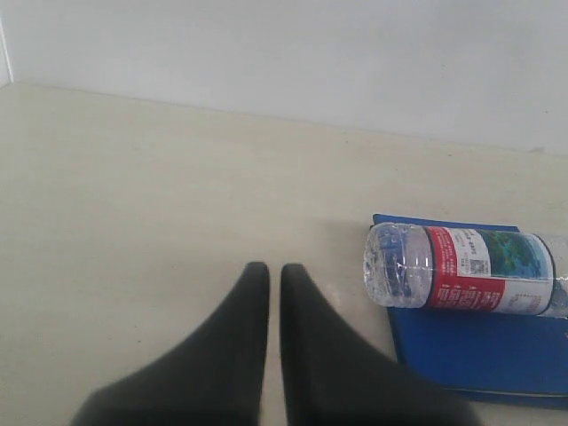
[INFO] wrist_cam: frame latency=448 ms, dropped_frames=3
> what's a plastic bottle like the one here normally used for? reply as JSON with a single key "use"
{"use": "holding drinks"}
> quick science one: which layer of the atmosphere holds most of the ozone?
Most of the ozone is in the stratosphere.
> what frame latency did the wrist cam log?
The logged frame latency was 448 ms.
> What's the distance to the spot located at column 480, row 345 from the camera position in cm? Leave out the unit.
32.4
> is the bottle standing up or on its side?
The bottle is lying on its side.
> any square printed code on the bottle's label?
Yes, there's a QR-style square code on the label.
